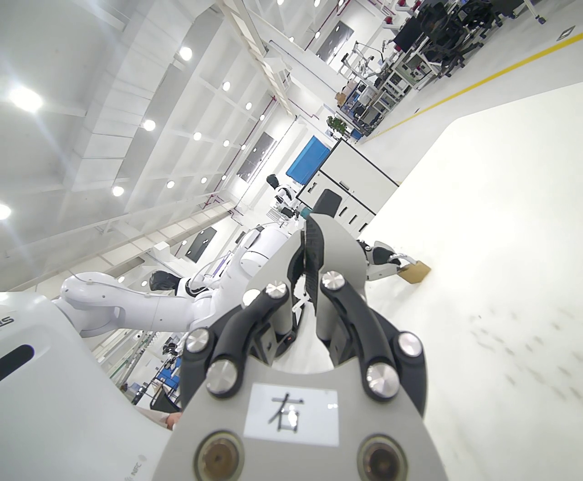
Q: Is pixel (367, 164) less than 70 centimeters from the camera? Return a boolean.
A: False
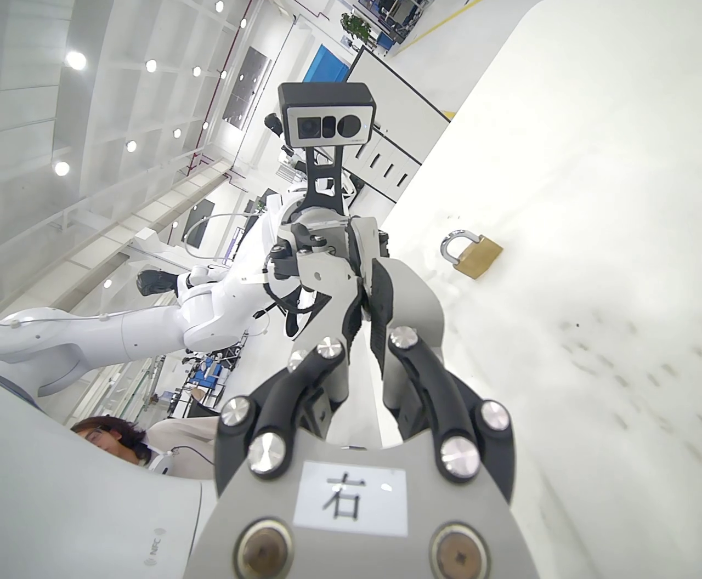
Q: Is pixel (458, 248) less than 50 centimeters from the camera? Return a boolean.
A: True
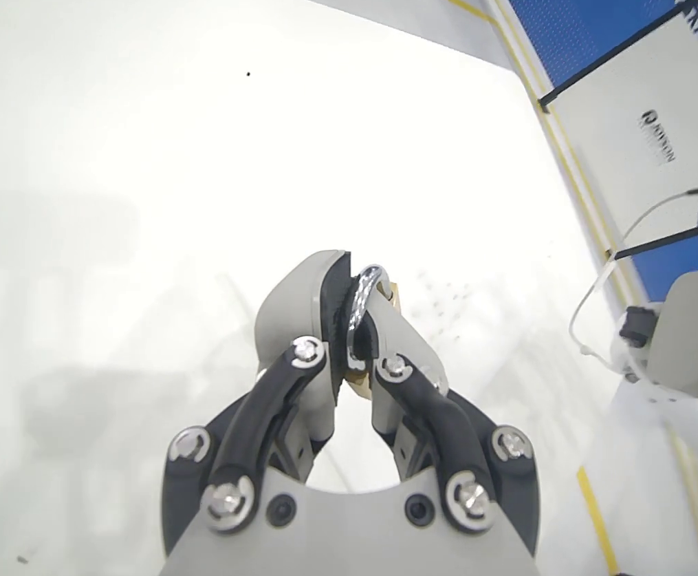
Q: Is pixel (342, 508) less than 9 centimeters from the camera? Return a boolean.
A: True
